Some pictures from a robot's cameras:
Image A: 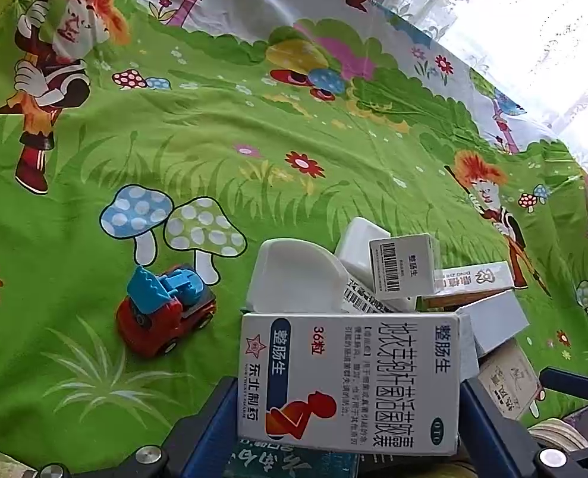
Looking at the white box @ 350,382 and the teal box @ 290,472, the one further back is the teal box.
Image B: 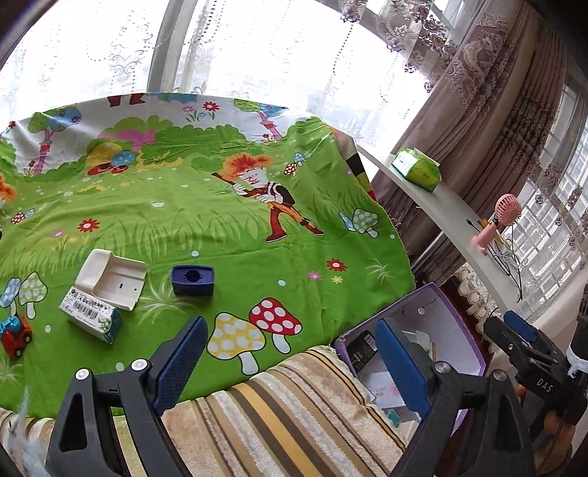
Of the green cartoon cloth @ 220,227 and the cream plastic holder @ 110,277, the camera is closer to the cream plastic holder.
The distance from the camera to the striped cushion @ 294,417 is 13.1 cm.
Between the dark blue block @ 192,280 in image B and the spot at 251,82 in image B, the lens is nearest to the dark blue block @ 192,280 in image B.
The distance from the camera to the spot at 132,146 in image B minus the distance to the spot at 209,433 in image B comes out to 28.0 cm.
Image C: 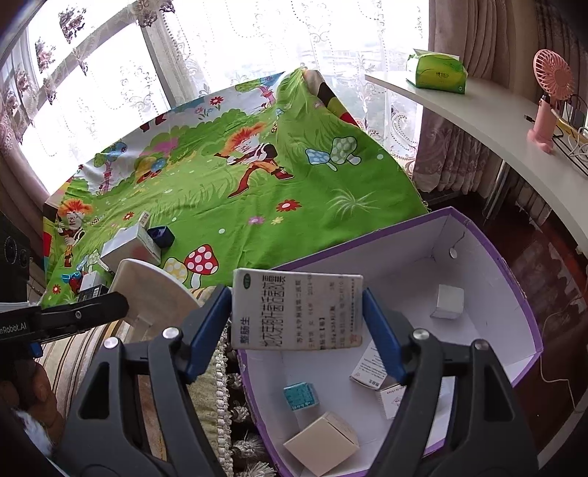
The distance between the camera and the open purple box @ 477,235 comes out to 22.5 cm.
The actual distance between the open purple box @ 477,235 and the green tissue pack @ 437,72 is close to 37.2 cm.
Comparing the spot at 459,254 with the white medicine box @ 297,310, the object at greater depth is the spot at 459,254.
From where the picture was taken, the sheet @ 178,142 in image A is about 28.8 cm away.
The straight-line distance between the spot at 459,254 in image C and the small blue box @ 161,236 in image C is 45.6 cm.
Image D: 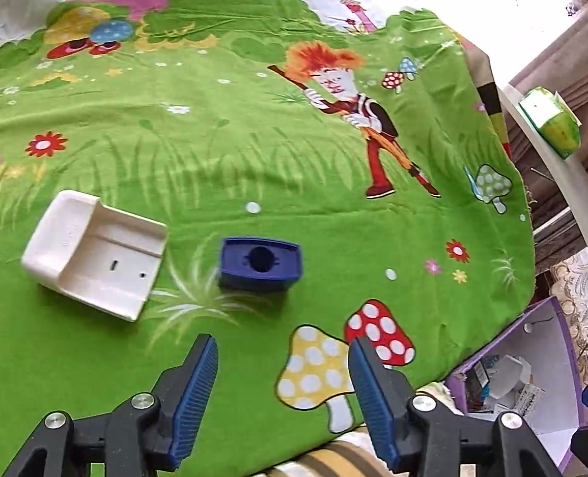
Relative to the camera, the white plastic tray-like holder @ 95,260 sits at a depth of 16.9 cm.
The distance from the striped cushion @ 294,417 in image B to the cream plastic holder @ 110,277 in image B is 25.0 cm.
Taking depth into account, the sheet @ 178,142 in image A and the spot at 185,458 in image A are 26.2 cm apart.
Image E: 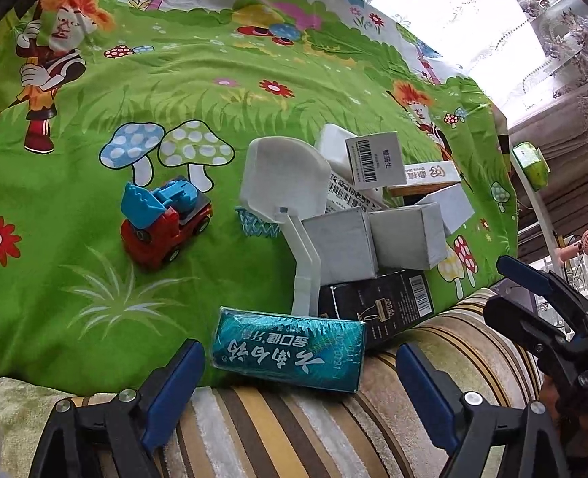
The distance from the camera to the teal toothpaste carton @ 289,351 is 10.2 cm.
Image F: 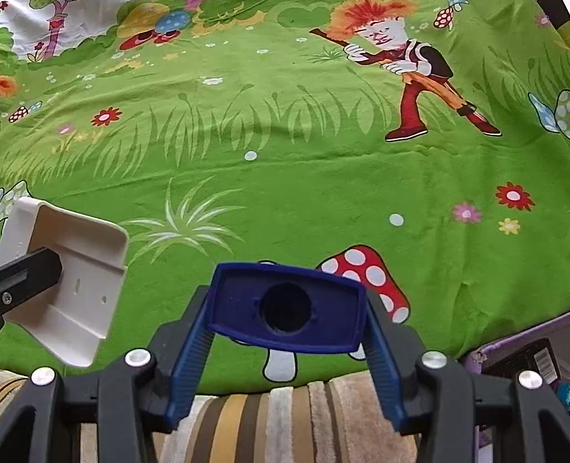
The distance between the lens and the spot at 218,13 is 40.3 cm.
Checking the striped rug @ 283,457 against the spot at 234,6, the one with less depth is the striped rug @ 283,457.
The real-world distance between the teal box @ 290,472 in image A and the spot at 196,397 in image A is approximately 7.0 cm.
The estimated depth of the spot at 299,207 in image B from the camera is 45.5 cm.
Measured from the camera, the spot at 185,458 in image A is 7.2 cm away.
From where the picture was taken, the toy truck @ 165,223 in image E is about 11.6 cm away.
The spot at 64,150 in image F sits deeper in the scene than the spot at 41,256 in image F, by 17.4 cm.
